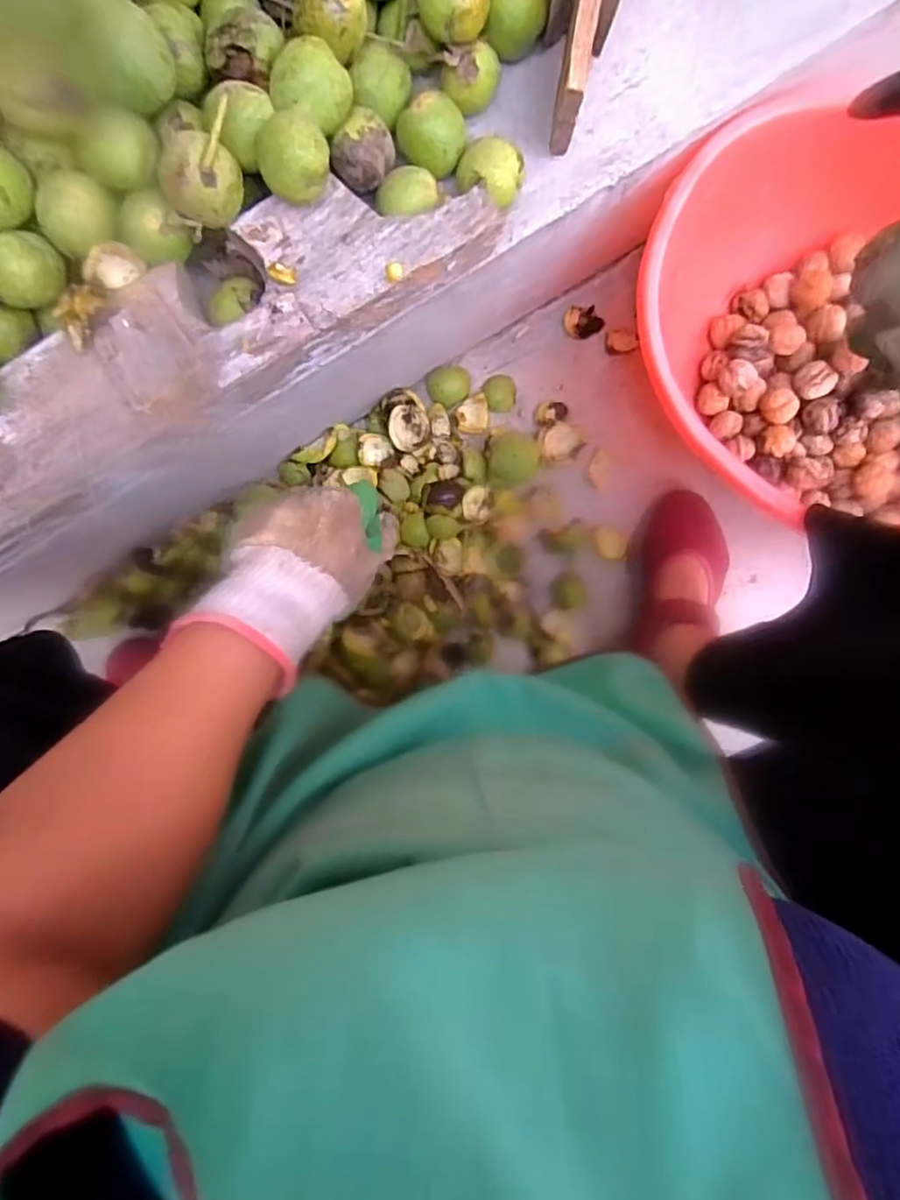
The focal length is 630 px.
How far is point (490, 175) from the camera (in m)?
0.415
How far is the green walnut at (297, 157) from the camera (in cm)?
37.7
